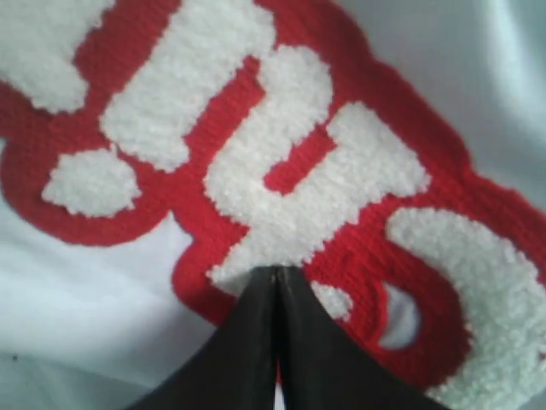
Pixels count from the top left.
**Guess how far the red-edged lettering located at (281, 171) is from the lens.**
It's about 104 millimetres away.

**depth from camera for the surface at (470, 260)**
The depth is 107 millimetres.

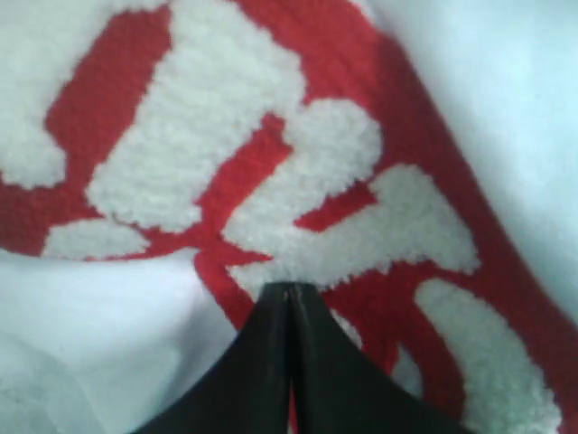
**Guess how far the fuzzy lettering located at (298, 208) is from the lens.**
It's about 107 millimetres away.

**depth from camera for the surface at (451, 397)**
The depth is 115 millimetres.

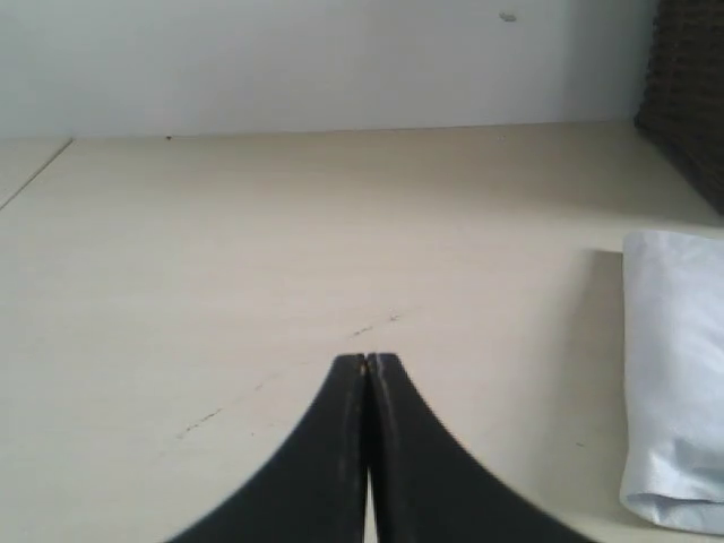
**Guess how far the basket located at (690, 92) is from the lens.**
It's about 531 millimetres away.

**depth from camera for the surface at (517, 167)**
The depth is 576 millimetres.

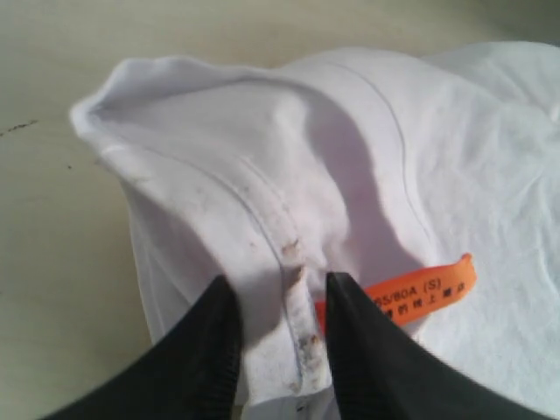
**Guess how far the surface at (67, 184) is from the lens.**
It's about 224 millimetres away.

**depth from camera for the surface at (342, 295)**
The depth is 100 millimetres.

